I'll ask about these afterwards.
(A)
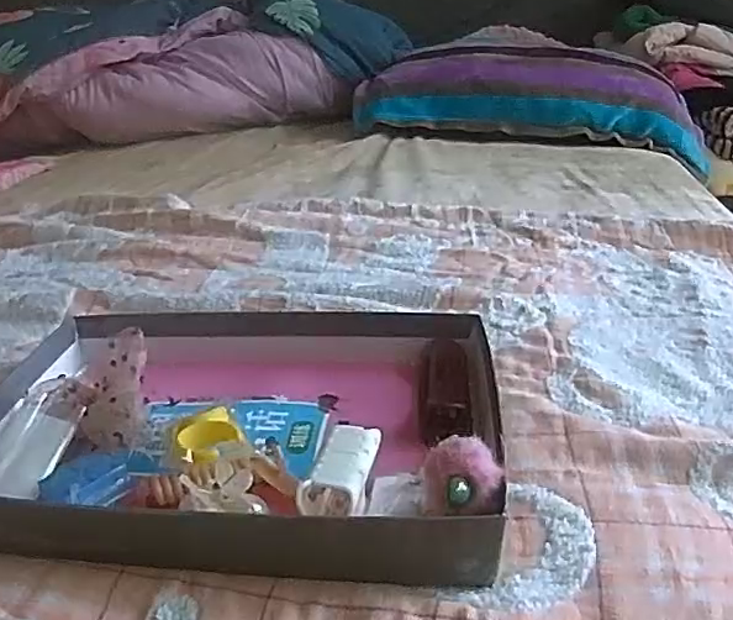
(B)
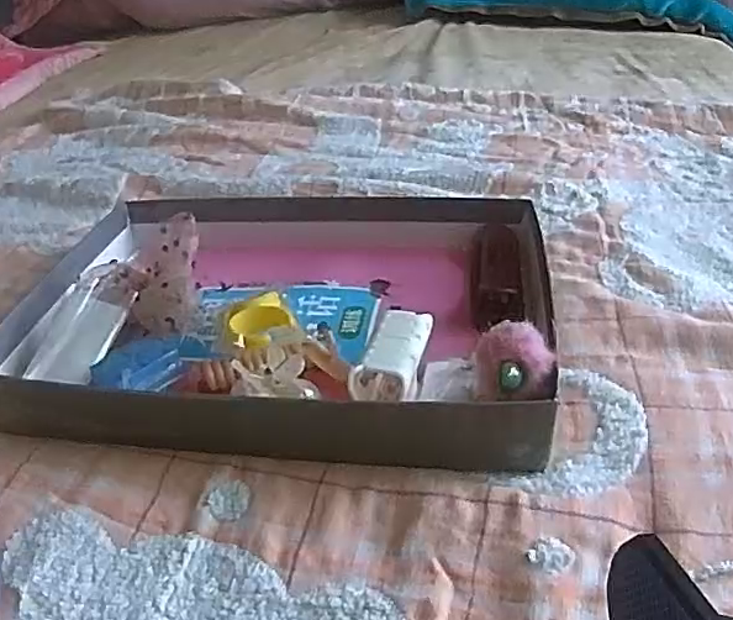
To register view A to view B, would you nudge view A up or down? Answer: Up
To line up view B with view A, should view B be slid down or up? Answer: Down
